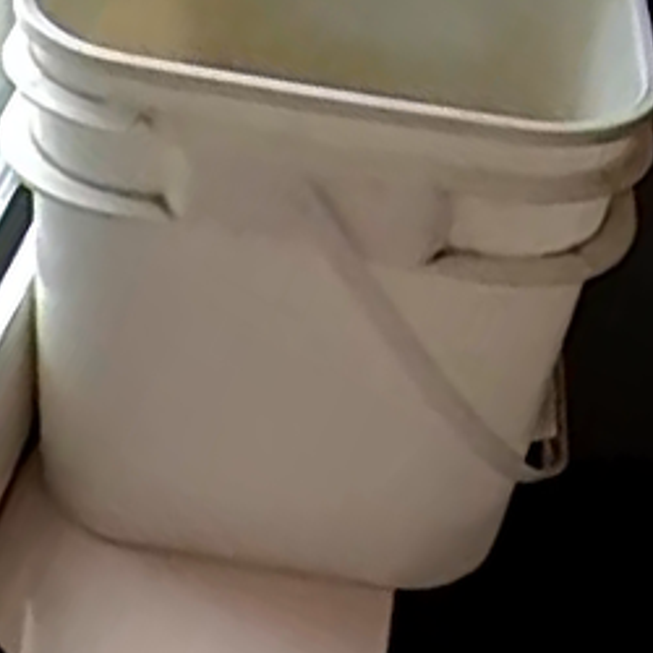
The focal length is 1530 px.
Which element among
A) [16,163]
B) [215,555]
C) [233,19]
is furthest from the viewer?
[233,19]

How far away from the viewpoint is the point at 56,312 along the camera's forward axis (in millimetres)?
524

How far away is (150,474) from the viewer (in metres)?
0.54

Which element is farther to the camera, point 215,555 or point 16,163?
point 215,555

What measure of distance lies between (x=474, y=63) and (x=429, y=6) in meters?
0.03

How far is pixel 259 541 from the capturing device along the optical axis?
557 mm

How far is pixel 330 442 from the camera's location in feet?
1.69

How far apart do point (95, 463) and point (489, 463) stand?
0.14 metres

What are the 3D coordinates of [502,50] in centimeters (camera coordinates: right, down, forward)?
(7.2, -11.2, 61.4)

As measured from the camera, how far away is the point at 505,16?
24.11 inches

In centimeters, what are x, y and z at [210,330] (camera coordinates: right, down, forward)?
(-3.7, 0.1, 48.6)

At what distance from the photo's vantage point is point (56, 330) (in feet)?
1.74

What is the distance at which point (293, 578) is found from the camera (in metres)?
0.57

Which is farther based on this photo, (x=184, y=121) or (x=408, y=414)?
(x=408, y=414)

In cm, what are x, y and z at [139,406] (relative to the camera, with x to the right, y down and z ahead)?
(-6.3, 2.7, 52.3)

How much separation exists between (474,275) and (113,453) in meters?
0.15

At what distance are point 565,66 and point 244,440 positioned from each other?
207 mm

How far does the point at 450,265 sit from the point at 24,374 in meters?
0.18

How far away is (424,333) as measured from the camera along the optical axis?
1.557 ft

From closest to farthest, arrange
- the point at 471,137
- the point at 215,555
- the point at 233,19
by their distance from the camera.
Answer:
1. the point at 471,137
2. the point at 215,555
3. the point at 233,19

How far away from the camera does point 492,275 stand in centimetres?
46.5

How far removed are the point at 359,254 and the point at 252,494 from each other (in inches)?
4.76
